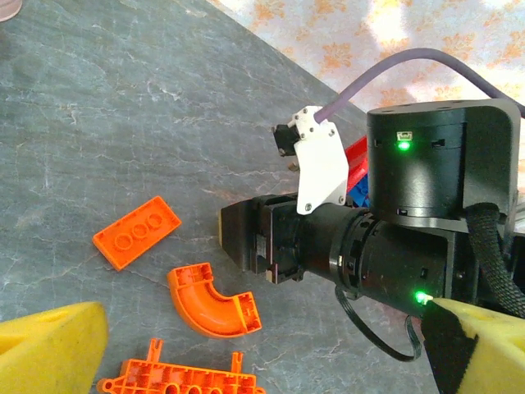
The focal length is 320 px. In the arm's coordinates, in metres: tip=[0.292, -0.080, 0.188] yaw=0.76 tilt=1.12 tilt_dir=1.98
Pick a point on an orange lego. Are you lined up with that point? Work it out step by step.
Orange lego: at (123, 241)
Going straight down, the gripper lands at: (124, 361)
Offset right in the picture ≈ -0.016 m
Offset up in the picture ≈ 0.084 m
Picture right, in the arm's axes = (cos(yaw), sin(yaw)) = (cos(0.76), sin(0.76)) = (0.725, 0.689)
Picture up, in the arm's axes = (-sin(yaw), cos(yaw)) = (-0.689, 0.725)
Move = offset right * picture right + offset up * picture up = -0.016 * (0.725, 0.689) + 0.084 * (-0.689, 0.725) = (-0.069, 0.050) m
Target = tip + move = (0.292, -0.080) + (-0.069, 0.050) = (0.223, -0.030) m
Distance to move = sqrt((-0.069)^2 + 0.050^2) = 0.085 m
Lined up (within 0.02 m)? 0.085 >= 0.02, so no
